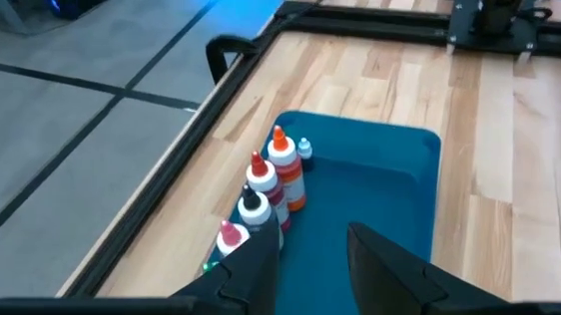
aligned with the small bottle seen at (x=265, y=182) within 3 cm? No
Is the tray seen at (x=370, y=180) sitting left or right of the fingertips? Answer in a sentence. Relative to the end effector, the tray falls on the right.
Estimate the distance between the camera and the tray. Give it in cm. Answer in a sentence. The camera's distance to the tray comes out to 40.2 cm.
Robot, how far forward along the tool axis is the small bottle seen at (x=265, y=182) from your fingertips (cm)? Answer in a sentence. Projected onto the approach axis, the distance from the fingertips to the small bottle seen at (x=265, y=182) comes to 18.3 cm.
